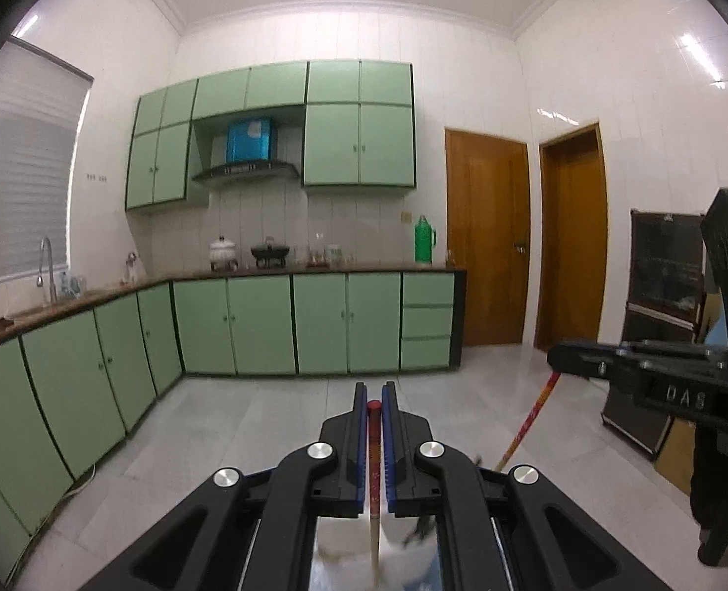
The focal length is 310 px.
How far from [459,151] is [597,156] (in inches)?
48.53

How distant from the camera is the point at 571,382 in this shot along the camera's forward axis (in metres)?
1.820

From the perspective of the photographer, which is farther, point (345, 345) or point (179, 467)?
point (345, 345)

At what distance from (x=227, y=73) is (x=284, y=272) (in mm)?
1720

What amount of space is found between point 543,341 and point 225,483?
3150 millimetres

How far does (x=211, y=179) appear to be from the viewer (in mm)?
1943

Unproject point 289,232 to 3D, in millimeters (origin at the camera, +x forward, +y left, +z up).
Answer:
(2442, 619, 524)

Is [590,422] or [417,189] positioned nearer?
[590,422]

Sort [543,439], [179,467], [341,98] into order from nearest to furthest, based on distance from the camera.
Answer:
1. [179,467]
2. [543,439]
3. [341,98]

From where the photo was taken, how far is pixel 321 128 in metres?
1.887

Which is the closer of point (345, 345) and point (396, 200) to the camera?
point (345, 345)

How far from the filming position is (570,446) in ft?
3.765

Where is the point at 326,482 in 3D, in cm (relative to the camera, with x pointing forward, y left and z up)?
(6.8, 1.0, -4.9)

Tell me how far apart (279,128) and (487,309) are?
248.5 cm

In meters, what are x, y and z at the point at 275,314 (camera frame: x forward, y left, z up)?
(2.001, 0.600, -0.122)

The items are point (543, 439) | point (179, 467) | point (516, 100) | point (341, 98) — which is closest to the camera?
point (179, 467)

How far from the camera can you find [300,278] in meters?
1.971

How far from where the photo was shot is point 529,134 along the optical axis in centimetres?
241.7

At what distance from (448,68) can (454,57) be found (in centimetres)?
18.3

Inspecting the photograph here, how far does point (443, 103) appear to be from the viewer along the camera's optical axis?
7.617 ft

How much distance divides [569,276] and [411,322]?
1564 millimetres

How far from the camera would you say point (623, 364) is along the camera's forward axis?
0.310ft

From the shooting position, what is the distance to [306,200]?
2.408 m
